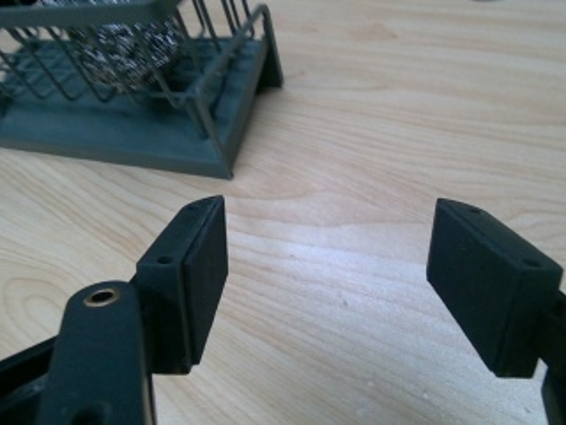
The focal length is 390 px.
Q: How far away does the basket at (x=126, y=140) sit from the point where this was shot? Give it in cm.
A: It's 25.0 cm away.
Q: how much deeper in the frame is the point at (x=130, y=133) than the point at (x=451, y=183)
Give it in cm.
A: It's 5.8 cm farther away.
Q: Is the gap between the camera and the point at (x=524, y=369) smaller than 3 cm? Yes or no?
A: no
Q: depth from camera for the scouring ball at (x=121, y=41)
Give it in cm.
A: I'd say 20.4 cm.
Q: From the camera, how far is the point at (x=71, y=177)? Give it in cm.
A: Maybe 26.6 cm.
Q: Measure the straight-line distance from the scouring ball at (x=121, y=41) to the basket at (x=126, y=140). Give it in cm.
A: It comes to 6.6 cm.
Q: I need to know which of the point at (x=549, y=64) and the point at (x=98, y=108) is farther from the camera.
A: The point at (x=98, y=108), by depth.
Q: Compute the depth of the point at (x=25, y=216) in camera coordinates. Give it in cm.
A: Looks like 25.2 cm.
